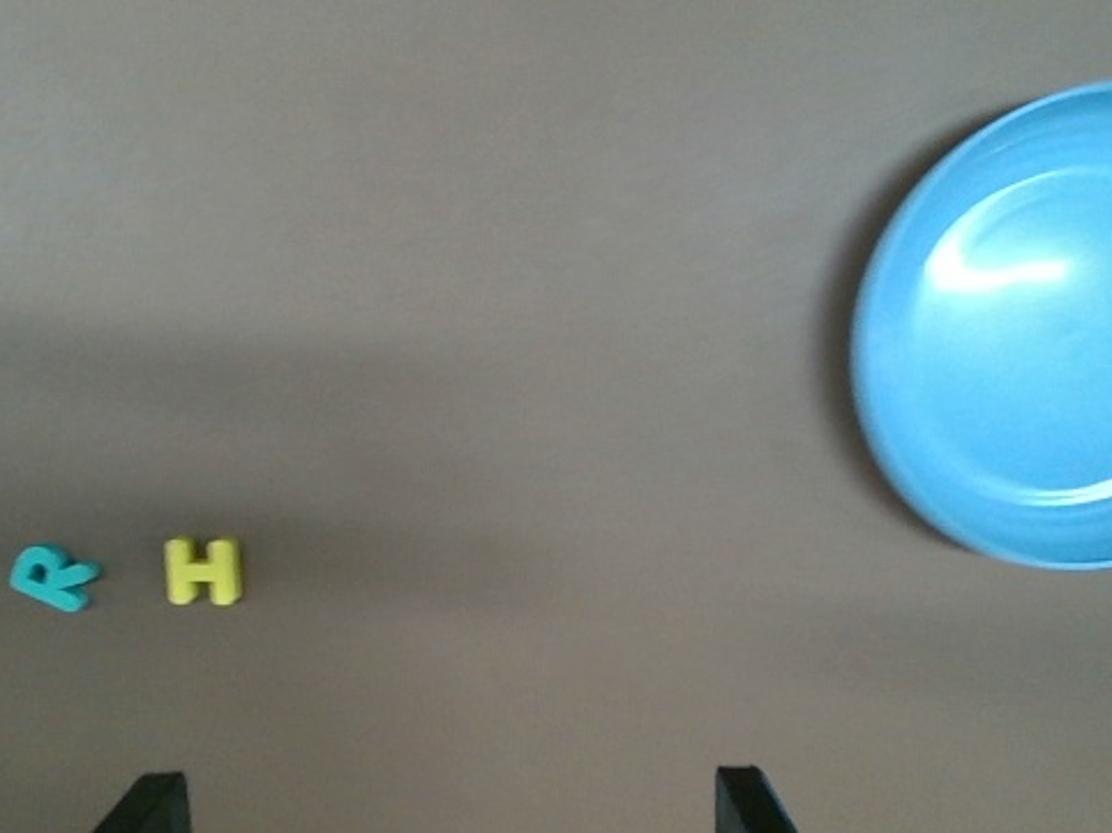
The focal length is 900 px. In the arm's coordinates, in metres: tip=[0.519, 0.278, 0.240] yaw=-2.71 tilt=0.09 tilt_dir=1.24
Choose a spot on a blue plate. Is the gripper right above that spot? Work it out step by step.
Blue plate: at (1050, 324)
Spot straight below the gripper: (518, 490)
Offset right in the picture: about 0.229 m
Offset up in the picture: about 0.074 m
Picture right, in the arm's axes = (cos(yaw), sin(yaw)) = (cos(-2.71), sin(-2.71)) = (-0.908, -0.418)
Picture up, in the arm's axes = (-sin(yaw), cos(yaw)) = (0.418, -0.908)
Move = offset right * picture right + offset up * picture up = 0.229 * (-0.908, -0.418) + 0.074 * (0.418, -0.908) = (-0.177, -0.163) m
New position = tip + move = (0.519, 0.278) + (-0.177, -0.163) = (0.342, 0.115) m
Distance to move = sqrt((-0.177)^2 + (-0.163)^2) = 0.241 m
Lined up (within 0.02 m)? 0.241 >= 0.02, so no
